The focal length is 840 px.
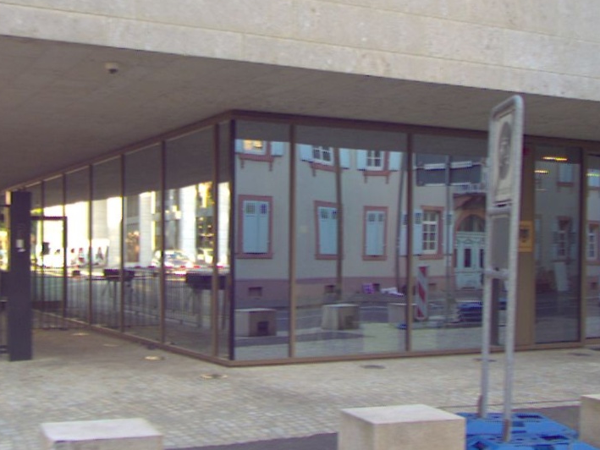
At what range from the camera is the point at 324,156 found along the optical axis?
1166 inches

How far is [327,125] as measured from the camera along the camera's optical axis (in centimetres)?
1172

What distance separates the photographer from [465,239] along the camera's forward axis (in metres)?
34.0

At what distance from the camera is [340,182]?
29455mm

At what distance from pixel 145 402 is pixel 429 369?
3.67 meters

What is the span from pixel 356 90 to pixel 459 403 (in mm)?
3361

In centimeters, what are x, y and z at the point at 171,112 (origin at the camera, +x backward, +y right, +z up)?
(-1030, -160, 134)

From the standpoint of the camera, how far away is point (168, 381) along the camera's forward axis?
28.5ft

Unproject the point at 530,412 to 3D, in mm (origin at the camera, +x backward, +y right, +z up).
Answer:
(-7292, 1894, -1513)

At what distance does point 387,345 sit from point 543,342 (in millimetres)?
2138

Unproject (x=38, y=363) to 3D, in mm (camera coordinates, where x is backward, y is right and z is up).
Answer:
(-9743, -3144, -1604)

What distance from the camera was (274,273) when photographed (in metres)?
27.2

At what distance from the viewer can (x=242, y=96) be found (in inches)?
370

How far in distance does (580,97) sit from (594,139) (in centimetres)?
316

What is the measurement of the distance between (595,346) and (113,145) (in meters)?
7.77

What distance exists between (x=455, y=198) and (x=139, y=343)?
22852 mm

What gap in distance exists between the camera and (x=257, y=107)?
32.9ft

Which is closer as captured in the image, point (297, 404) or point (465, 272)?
point (297, 404)

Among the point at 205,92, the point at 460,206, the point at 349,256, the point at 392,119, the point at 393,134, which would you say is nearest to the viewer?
the point at 205,92

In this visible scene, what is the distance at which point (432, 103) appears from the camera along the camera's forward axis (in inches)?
403

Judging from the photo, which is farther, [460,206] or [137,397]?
[460,206]

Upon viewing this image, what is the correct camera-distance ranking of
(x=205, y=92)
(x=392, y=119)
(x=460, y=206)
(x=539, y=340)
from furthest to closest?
1. (x=460, y=206)
2. (x=539, y=340)
3. (x=392, y=119)
4. (x=205, y=92)

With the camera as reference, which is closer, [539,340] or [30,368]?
[30,368]
